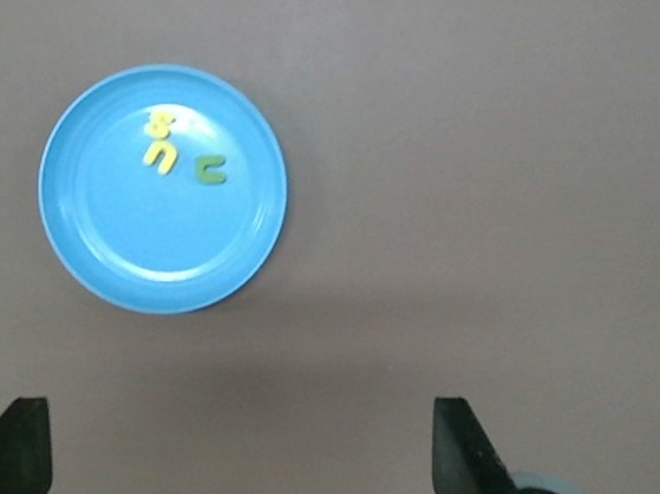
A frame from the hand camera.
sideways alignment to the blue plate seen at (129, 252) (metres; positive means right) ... -0.12
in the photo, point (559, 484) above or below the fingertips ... below
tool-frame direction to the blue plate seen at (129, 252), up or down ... down
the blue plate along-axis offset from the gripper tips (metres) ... 0.37
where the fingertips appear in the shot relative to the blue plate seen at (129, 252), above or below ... below
